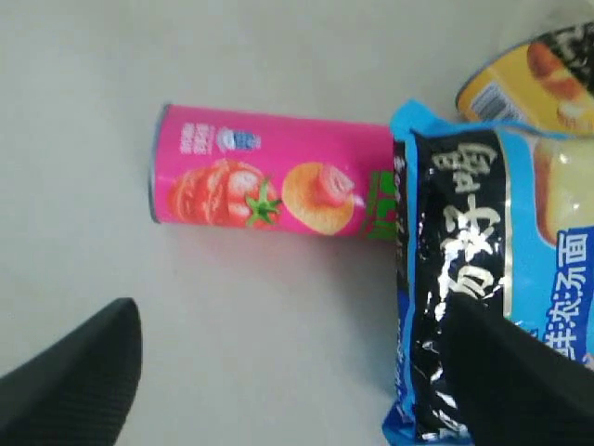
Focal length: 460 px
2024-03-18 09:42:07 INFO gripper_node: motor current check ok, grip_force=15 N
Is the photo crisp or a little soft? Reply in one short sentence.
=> The photo is a little soft and blurry.
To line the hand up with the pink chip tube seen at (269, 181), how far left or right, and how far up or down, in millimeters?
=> Left 11 mm, up 4 mm.
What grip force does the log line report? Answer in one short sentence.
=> The log line reports a grip force of 15 N.
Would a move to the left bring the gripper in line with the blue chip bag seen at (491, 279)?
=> No.
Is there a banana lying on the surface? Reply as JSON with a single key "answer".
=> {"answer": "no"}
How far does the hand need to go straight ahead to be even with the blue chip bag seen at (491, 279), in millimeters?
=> 72 mm.
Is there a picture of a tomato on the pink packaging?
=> Yes, there is.
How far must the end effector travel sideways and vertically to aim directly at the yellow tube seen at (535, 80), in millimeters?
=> Right 148 mm, up 44 mm.
